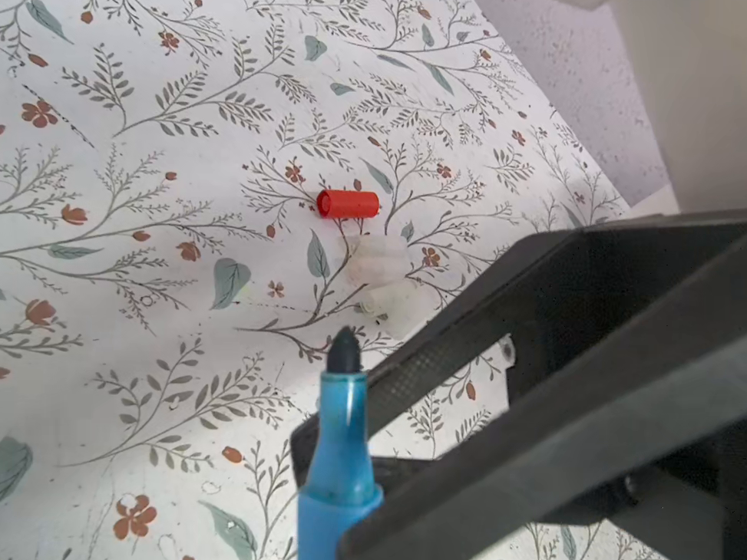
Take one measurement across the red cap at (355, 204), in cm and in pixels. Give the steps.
True size ≈ 4.2 cm
Edges: (316, 204), (379, 204)
Size in pixels = 379 − 316 = 63 px
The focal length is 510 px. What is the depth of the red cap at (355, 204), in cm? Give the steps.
Distance from the camera = focal length × true size ÷ size in pixels = 510 × 4.2 ÷ 63 = 34.0 cm
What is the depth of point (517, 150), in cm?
47.8
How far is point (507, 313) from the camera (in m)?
0.113
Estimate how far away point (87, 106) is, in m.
0.283
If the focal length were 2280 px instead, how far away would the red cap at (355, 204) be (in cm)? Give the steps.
Distance from the camera = focal length × true size ÷ size in pixels = 2280 × 4.2 ÷ 63 = 152.0 cm
